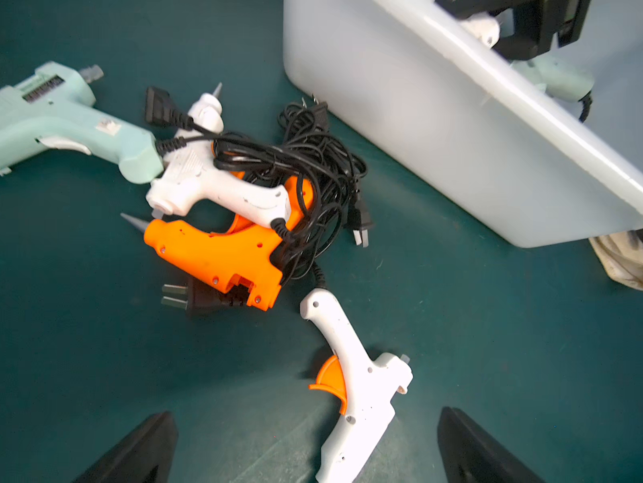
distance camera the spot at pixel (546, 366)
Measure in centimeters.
Approx. 27.9 cm.

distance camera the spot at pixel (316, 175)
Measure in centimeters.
Approx. 20.8 cm.

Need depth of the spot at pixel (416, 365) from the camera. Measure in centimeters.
Approx. 23.4 cm.

